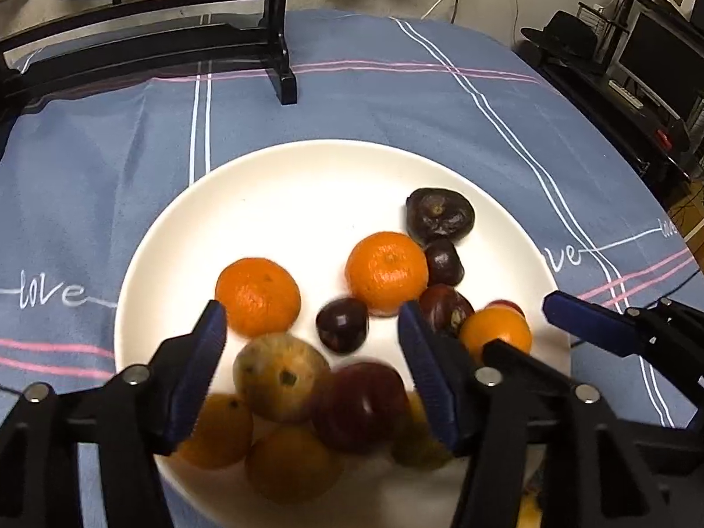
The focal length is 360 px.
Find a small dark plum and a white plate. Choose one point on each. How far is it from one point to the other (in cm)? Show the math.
Small dark plum: pixel (341, 325), depth ≈ 17.0 cm
White plate: pixel (311, 153), depth ≈ 25.0 cm
Gap across the image ≈ 9.8 cm
Depth gap = 25.0 - 17.0 = 8.0 cm
Straight-line distance = √(gap across the image² + depth gap²) = √(9.8² + 8.0²) = 12.7 cm
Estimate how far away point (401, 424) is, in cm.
12.0
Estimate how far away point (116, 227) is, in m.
0.23
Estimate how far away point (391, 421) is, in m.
0.12
